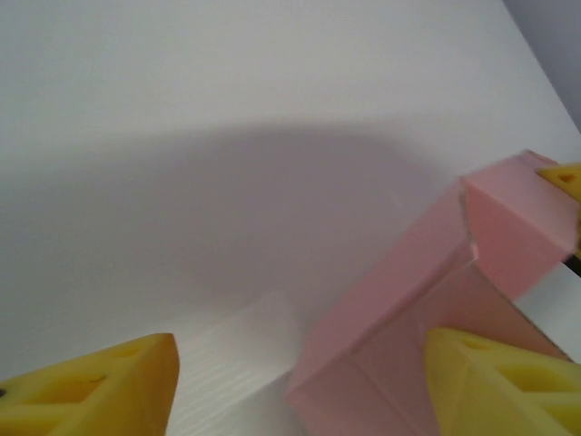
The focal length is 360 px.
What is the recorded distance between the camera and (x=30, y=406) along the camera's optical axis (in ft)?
0.20

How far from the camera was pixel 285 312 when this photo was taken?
0.21 m

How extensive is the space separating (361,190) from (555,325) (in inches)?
10.03

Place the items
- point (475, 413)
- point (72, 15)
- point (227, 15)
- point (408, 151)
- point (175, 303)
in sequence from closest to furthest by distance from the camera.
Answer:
1. point (475, 413)
2. point (175, 303)
3. point (72, 15)
4. point (227, 15)
5. point (408, 151)

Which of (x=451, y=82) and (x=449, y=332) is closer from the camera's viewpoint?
(x=449, y=332)

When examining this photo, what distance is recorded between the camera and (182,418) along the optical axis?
0.16m

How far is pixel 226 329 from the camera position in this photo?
0.19m

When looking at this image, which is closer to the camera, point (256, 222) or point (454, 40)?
point (256, 222)

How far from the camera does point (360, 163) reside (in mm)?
285

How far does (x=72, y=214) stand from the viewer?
169 mm

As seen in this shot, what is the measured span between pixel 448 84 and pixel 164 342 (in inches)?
16.74

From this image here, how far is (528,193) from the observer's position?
14.5 centimetres

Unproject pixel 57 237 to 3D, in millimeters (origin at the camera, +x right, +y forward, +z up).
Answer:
(-107, 163, -9)

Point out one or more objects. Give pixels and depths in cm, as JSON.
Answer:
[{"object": "box", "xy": [408, 291], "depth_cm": 9.5}]

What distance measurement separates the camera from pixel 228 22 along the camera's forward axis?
0.869 ft

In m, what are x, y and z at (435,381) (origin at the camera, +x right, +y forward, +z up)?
(0.036, 0.086, -0.040)

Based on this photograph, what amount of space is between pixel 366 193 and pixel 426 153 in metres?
0.10

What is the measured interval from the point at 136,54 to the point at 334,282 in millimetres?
189
